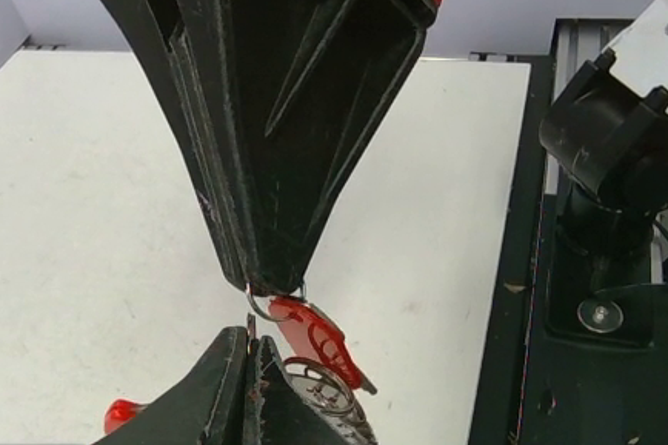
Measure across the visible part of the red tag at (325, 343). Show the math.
Actual size ≈ 1.0 cm
Edge pixels: (310, 358), (339, 330)
Size in pixels = √((339 − 310)² + (358 − 330)²) = 40 px
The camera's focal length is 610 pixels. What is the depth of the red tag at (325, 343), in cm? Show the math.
Distance from the camera = focal length × actual size / size in pixels = 610 × 1.0 / 40 = 15.2 cm
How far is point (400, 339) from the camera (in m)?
0.468
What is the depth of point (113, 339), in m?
0.522
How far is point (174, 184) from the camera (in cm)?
63.4
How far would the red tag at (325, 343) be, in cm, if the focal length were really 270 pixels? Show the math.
Distance from the camera = focal length × actual size / size in pixels = 270 × 1.0 / 40 = 6.8 cm
